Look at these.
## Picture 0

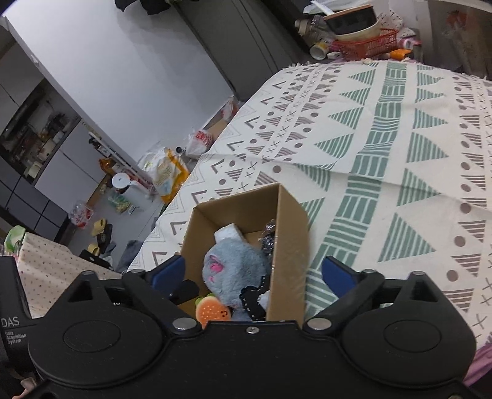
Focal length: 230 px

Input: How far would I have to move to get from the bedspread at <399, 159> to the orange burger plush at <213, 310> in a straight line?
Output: 34.7 cm
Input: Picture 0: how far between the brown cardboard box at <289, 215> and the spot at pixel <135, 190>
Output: 133.9 cm
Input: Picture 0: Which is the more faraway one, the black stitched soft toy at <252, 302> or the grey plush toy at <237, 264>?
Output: The grey plush toy
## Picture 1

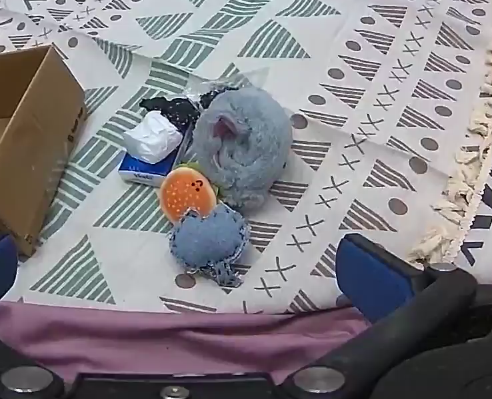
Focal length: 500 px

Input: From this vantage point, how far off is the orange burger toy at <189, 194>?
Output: 40.8 cm
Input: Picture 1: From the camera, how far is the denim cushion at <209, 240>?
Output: 38.8 cm
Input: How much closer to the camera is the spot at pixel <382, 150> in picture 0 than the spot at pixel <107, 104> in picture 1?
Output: 21.7 cm
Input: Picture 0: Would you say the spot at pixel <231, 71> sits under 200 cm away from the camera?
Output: Yes
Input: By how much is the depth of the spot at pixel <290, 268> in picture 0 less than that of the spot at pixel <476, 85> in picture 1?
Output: 24.7 cm
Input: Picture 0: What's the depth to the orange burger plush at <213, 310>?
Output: 28.3 cm
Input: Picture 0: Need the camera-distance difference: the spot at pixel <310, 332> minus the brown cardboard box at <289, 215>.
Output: -21.1 cm
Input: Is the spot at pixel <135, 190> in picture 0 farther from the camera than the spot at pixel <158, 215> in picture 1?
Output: Yes
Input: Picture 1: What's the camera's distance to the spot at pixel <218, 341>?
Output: 37.2 cm
